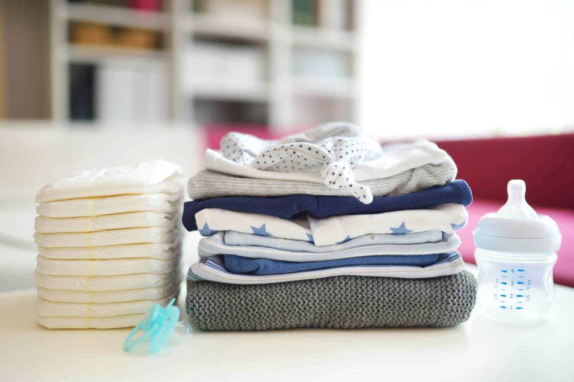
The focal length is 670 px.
Ignore everything else; how wide is the baby bottle at pixel (516, 260)?
Approximately 73 millimetres
I'd like the distance from the camera to the navy blue folded garment at pixel (329, 203).
Approximately 593 millimetres
Is it the white folded garment at pixel (335, 223) or the baby bottle at pixel (516, 260) that's larger?
The white folded garment
please estimate depth for the white garment with bow at pixel (310, 154)
Approximately 596 millimetres
how long the light blue folded garment at pixel (400, 271) in real life
Approximately 244 millimetres
In actual size, not how it looks in the picture, is the white garment with bow at pixel (310, 154) or the navy blue folded garment at pixel (329, 203) bigger?
The navy blue folded garment
